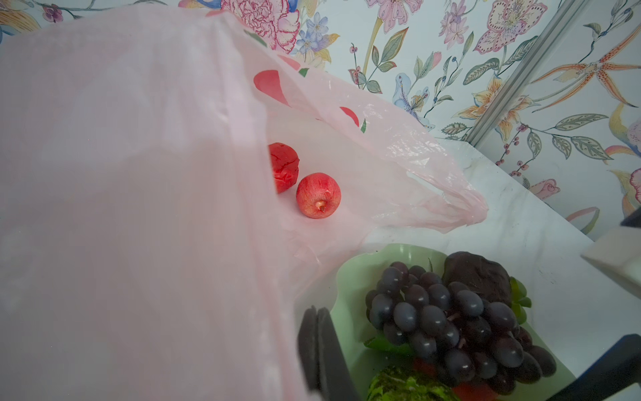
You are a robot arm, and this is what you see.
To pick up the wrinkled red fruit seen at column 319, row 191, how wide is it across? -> 6.0 centimeters.
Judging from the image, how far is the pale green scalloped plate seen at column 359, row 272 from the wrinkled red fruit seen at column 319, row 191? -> 11.2 centimeters.
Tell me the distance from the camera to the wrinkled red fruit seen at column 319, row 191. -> 29.3 centimeters.
